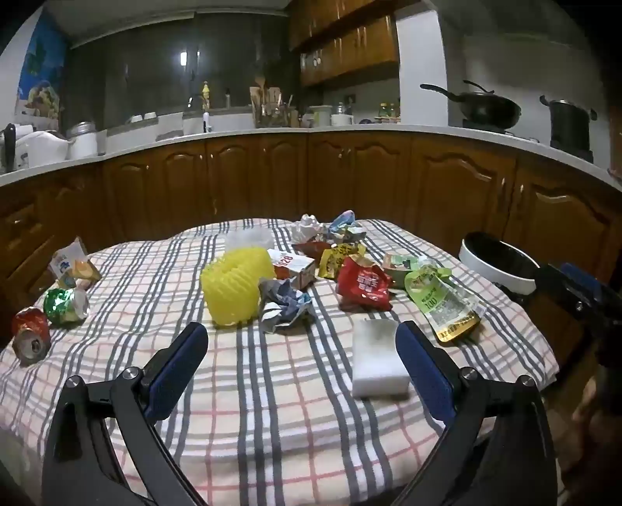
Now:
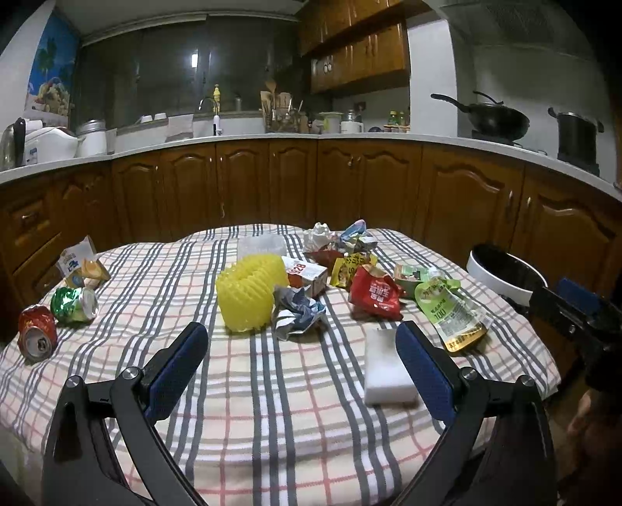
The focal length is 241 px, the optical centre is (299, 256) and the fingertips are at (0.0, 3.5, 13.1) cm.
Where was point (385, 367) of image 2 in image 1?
[374, 359]
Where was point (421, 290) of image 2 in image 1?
[411, 279]
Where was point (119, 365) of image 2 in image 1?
[108, 363]
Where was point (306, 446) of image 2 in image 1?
[292, 441]
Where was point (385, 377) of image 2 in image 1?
[373, 369]
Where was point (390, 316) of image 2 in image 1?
[379, 306]
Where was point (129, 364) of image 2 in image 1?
[118, 362]
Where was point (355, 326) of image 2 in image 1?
[343, 317]
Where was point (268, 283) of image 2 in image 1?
[253, 276]
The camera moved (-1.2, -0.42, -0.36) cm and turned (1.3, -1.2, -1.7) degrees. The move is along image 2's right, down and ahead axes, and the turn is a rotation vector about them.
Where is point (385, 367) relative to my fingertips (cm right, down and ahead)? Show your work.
In image 1: (374, 359)
Lens distortion: too large to triangulate
Depth ≈ 18.5 cm
Right of the camera ≈ 7.6 cm
Down from the camera ≈ 9.8 cm
Offset = (right, down, depth) - fingertips = (7.6, 9.8, 18.5) - (0.0, 3.5, 13.1) = (7.6, 6.3, 5.4) cm
Between the fingers? no
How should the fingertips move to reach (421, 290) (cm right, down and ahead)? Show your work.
In image 1: (411, 279)
Lens distortion: too large to triangulate
Depth ≈ 30.1 cm
Right of the camera ≈ 17.1 cm
Down from the camera ≈ 4.8 cm
Offset = (right, down, depth) - fingertips = (17.1, 4.8, 30.1) - (0.0, 3.5, 13.1) = (17.1, 1.3, 17.0) cm
Between the fingers? no
